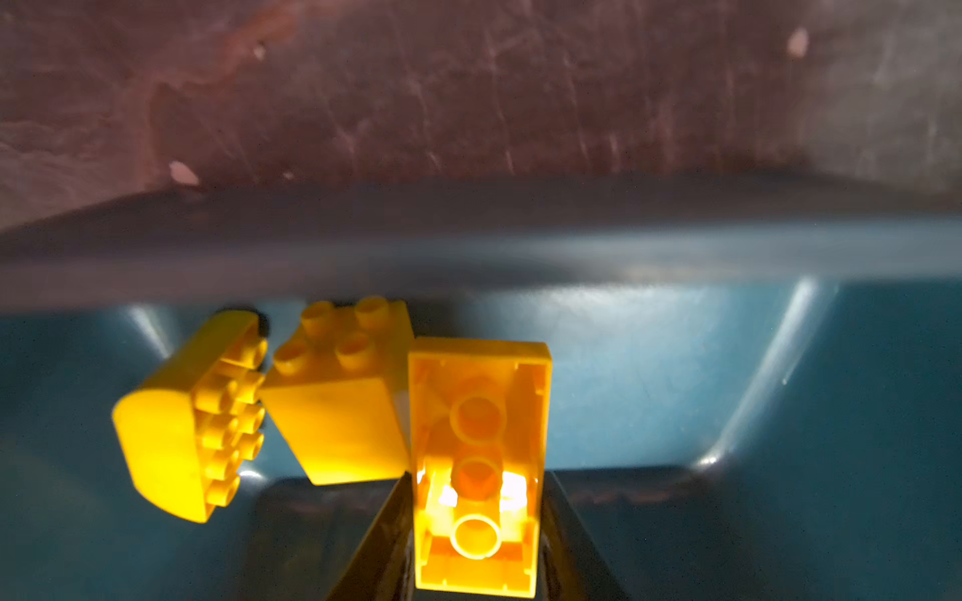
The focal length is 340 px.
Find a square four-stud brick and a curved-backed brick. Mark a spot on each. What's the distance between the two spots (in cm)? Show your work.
Square four-stud brick: pixel (338, 416), depth: about 8.6 cm
Curved-backed brick: pixel (162, 442), depth: about 9.1 cm
Offset across the image: about 5.0 cm
Depth offset = 9.1 - 8.6 = 0.5 cm
Distance = sqrt(offset across the image^2 + depth offset^2) = sqrt(5.0^2 + 0.5^2) = 5.0 cm
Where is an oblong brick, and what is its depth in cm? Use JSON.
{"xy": [476, 416], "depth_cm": 7.9}
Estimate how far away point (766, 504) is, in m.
0.132
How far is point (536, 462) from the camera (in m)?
0.081
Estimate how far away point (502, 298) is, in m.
0.108
